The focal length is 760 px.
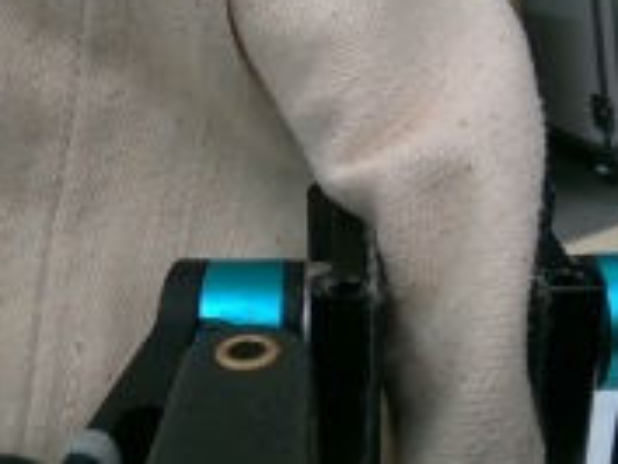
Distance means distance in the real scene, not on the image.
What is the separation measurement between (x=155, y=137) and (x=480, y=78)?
0.257ft

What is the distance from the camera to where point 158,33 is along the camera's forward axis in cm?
14.2

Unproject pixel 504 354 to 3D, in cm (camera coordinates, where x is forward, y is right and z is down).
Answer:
(8.5, 2.2, 1.4)

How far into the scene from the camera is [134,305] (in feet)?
0.51

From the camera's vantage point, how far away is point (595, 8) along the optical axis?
1.98 metres

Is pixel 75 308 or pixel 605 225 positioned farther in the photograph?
pixel 605 225

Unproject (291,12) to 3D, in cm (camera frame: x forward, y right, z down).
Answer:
(10.9, -0.2, -3.2)

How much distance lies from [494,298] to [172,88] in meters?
0.09

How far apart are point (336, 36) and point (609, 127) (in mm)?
2170

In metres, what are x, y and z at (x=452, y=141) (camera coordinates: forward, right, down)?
(0.093, 0.018, -0.011)

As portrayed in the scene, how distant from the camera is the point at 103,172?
0.16 metres

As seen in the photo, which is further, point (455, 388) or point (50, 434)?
point (50, 434)

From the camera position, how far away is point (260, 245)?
156mm

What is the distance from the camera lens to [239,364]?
72 mm

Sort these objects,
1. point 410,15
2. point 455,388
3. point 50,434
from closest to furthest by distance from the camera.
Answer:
point 455,388
point 410,15
point 50,434

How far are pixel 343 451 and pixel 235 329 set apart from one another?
23 mm

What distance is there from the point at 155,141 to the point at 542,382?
9.6 cm

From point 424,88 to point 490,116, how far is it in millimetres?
10

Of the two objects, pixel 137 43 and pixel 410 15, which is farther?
pixel 137 43

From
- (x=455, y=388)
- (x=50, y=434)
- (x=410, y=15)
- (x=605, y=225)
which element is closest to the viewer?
(x=455, y=388)

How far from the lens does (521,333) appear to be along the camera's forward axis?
0.284 ft

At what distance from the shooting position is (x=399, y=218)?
92 millimetres

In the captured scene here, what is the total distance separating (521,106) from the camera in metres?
0.10
